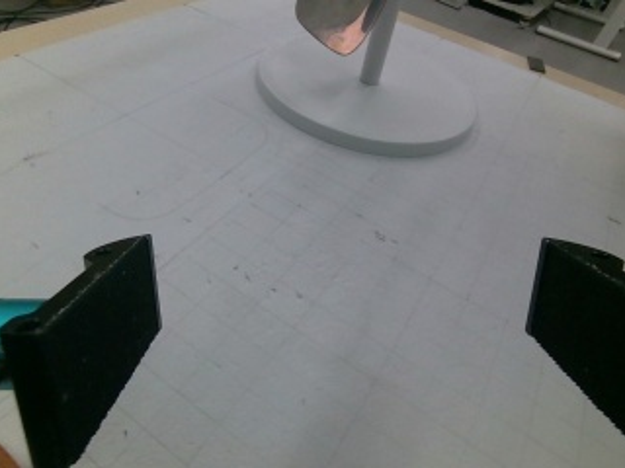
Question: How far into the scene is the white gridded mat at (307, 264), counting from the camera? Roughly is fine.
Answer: 10 inches

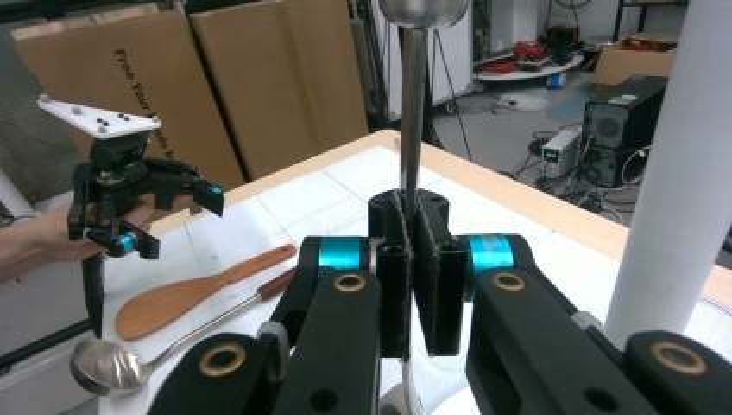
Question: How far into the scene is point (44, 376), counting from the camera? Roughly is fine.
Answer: 51 inches

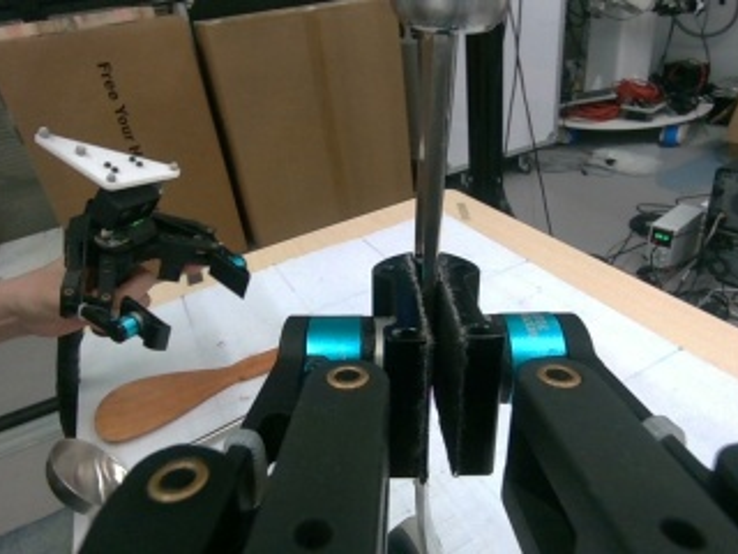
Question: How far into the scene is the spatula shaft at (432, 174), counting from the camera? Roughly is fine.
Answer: 4 inches

